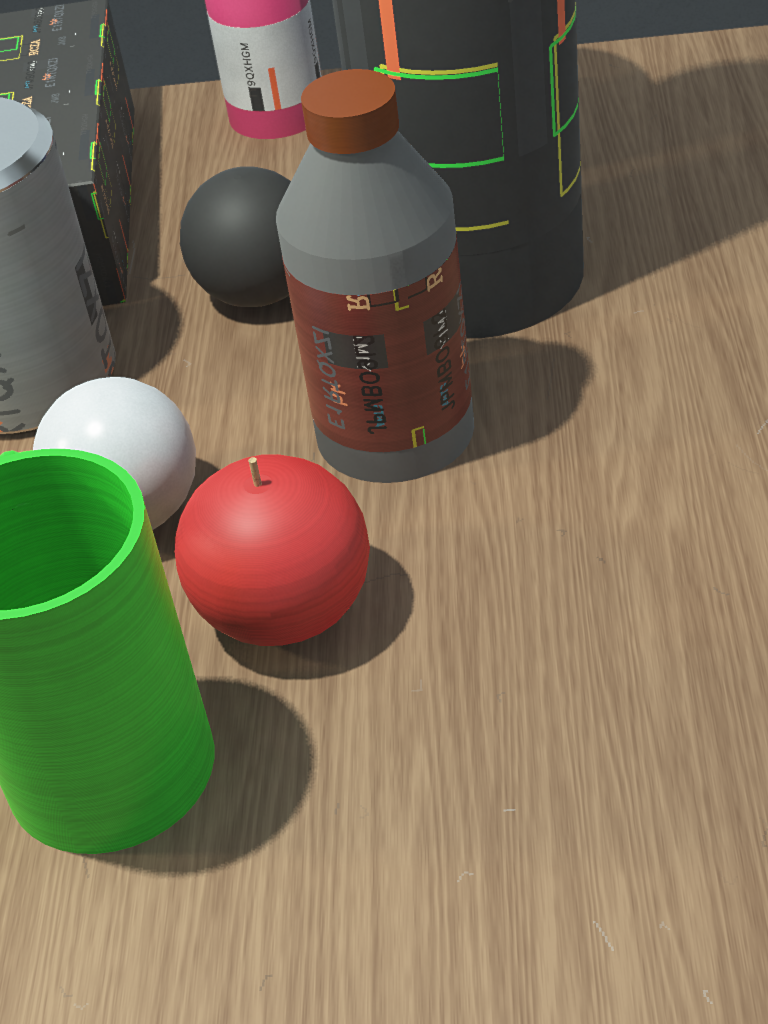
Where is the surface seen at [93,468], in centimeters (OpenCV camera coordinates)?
(-8.2, -1.2, 45.4)

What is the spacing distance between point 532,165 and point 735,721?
0.224m

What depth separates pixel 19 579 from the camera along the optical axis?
1.584ft

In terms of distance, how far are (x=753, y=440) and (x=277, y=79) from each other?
0.305 metres

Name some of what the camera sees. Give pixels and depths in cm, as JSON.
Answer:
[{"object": "bottle", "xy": [375, 287], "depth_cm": 52.7}]

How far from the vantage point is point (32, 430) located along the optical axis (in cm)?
62.6

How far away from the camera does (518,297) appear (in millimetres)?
631

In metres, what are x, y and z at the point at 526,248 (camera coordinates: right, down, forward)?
(0.054, -0.101, 0.618)

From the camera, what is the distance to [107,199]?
26.58 inches

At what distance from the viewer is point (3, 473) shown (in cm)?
45.8

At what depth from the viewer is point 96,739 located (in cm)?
44.8

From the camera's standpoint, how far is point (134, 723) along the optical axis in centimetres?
45.2

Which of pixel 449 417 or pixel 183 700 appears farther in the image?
pixel 449 417

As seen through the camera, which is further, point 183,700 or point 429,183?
point 429,183

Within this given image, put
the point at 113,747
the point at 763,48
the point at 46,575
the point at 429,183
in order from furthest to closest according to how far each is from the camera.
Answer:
1. the point at 763,48
2. the point at 429,183
3. the point at 46,575
4. the point at 113,747

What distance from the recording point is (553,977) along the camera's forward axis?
0.435 meters

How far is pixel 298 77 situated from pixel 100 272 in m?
0.153

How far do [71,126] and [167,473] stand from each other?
20.5 centimetres
